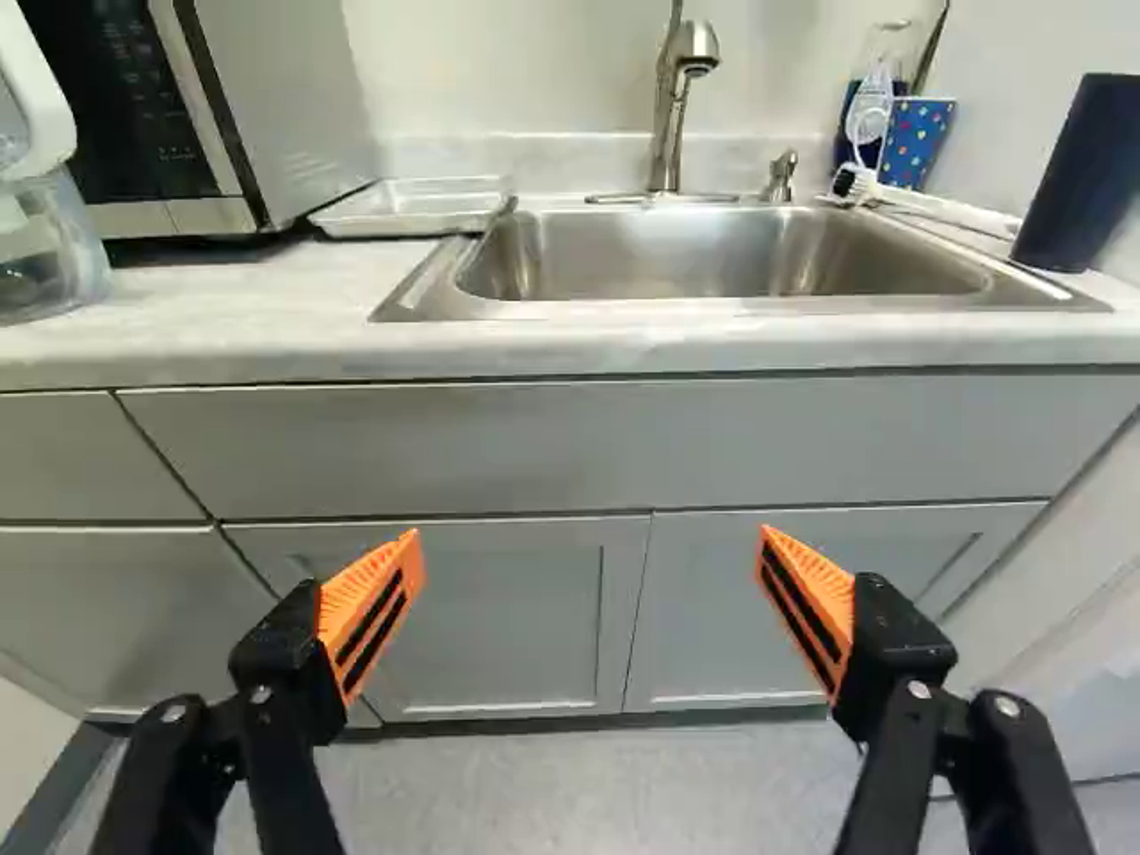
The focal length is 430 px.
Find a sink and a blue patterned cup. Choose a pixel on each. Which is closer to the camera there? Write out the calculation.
Sink: pixel (695, 253), depth ≈ 72.1 cm
Blue patterned cup: pixel (916, 145), depth ≈ 61.8 cm
Comparison: 61.8 < 72.1
Answer: blue patterned cup
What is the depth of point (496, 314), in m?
0.346
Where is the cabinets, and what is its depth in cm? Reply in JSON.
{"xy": [488, 604], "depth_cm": 53.4}
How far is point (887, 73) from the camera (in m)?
0.637
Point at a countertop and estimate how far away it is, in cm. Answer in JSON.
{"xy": [230, 321], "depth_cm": 34.5}
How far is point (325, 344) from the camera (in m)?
0.320
